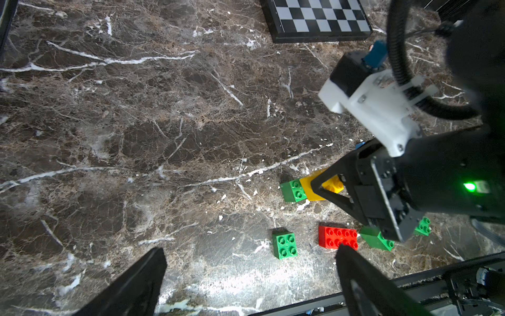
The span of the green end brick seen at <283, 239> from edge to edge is 4 centimetres.
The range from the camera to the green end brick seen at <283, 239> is 28 centimetres.
